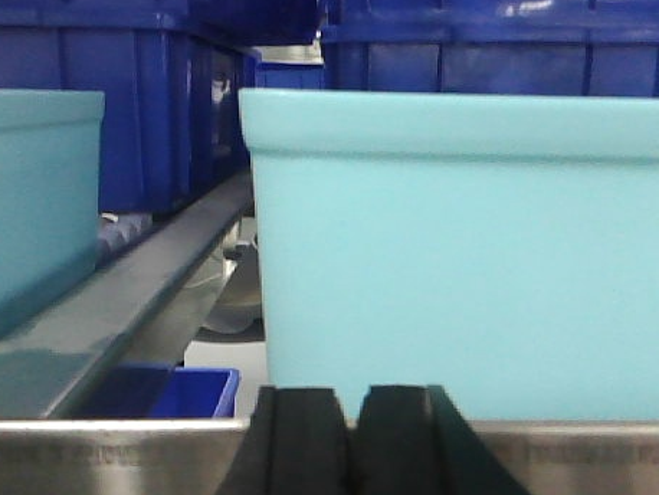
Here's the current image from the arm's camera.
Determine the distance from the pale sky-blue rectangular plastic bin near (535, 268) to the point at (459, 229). 2.8 cm
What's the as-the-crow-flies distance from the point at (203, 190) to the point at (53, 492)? 49.8 cm
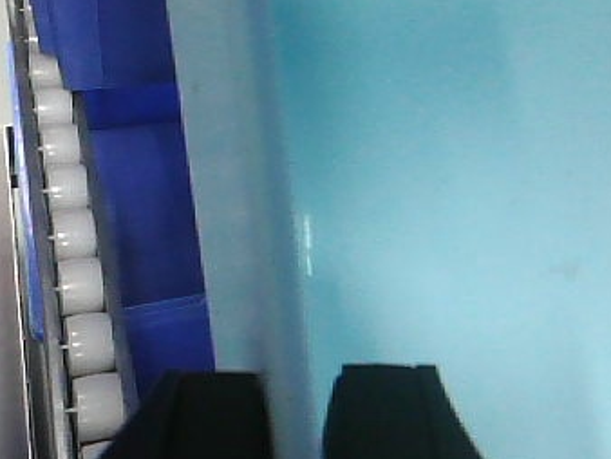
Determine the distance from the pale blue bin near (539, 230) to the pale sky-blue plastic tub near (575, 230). 0.8 cm
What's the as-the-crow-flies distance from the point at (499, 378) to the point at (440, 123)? 6.1 cm
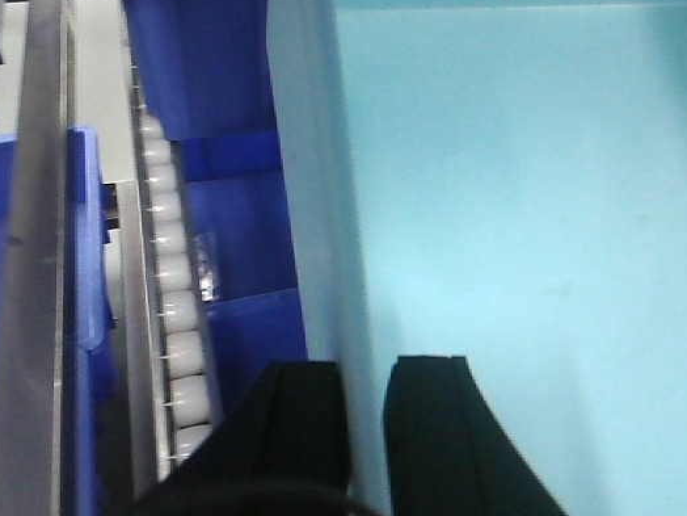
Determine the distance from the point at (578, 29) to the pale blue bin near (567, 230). 7.4 cm
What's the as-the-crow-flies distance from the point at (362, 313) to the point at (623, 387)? 14.4 cm
